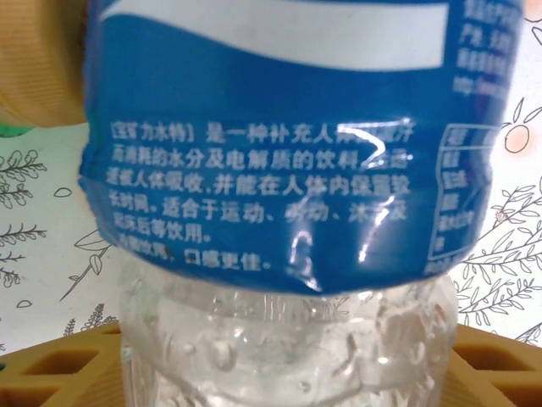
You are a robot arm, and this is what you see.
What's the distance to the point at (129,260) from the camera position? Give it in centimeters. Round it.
about 10cm
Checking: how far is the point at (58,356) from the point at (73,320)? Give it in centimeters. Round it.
about 4cm
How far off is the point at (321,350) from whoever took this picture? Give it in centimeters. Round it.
about 6cm
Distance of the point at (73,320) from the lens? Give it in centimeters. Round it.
about 10cm
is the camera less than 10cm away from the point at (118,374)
yep
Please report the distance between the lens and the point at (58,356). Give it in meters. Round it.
about 0.07m
